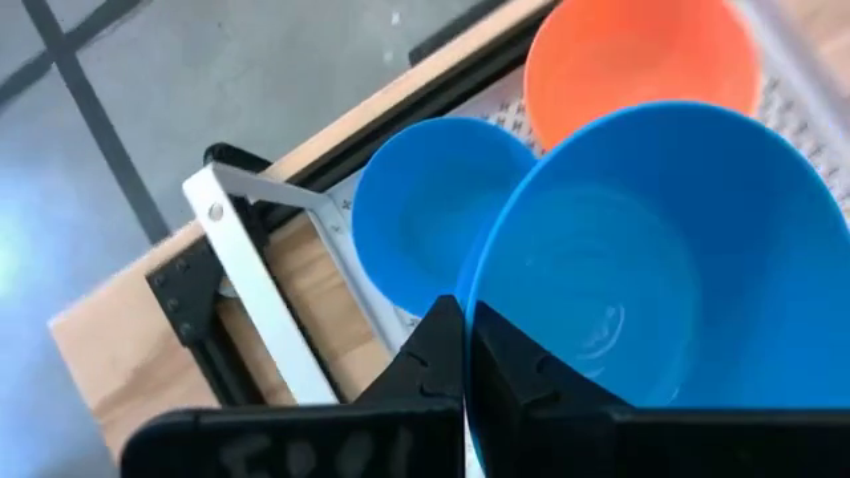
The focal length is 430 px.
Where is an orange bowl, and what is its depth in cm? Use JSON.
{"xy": [624, 52], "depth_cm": 26.7}
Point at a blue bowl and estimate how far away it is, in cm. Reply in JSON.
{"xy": [444, 173], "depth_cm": 29.0}
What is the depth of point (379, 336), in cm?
29.7
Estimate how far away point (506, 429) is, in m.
0.069
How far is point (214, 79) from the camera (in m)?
1.240
